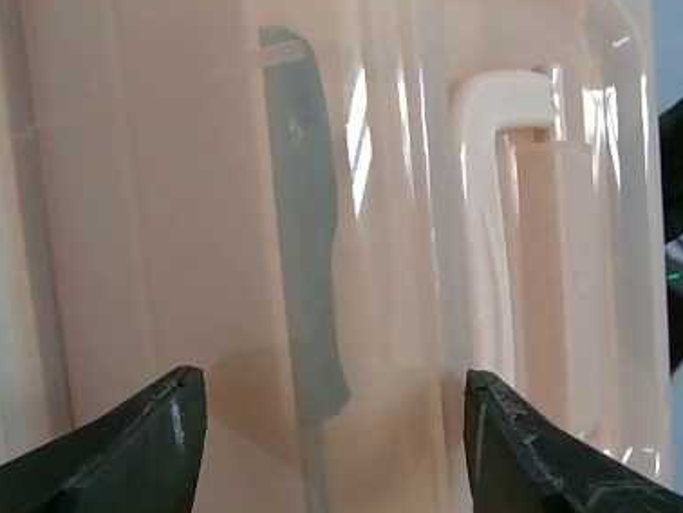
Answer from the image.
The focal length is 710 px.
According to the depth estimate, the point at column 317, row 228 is fourteen centimetres from the camera.
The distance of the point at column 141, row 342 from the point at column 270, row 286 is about five centimetres.
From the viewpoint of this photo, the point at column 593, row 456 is nine centimetres away.
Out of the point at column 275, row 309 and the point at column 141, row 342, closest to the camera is the point at column 275, row 309.
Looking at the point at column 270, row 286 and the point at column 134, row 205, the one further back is the point at column 134, row 205.
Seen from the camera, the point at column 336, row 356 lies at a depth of fourteen centimetres.
